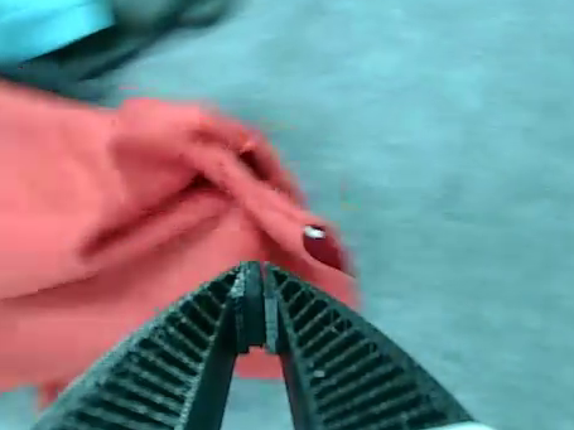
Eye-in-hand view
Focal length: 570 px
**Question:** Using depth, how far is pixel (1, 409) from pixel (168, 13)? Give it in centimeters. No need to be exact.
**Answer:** ~18cm

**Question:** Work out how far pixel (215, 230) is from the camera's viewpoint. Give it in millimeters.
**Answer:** ~229mm

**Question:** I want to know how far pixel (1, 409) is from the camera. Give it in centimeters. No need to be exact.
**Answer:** ~24cm

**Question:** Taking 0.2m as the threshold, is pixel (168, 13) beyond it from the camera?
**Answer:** yes

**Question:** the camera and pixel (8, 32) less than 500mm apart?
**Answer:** yes

